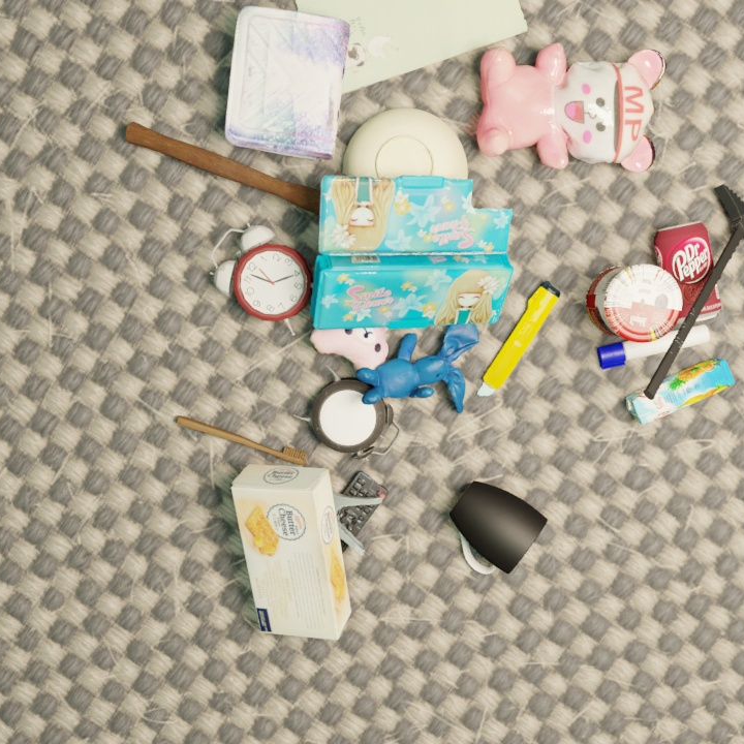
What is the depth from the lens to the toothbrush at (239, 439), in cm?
116.6
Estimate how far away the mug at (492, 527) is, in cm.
115.9
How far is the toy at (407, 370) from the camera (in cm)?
112.6
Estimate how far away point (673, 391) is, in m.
1.136
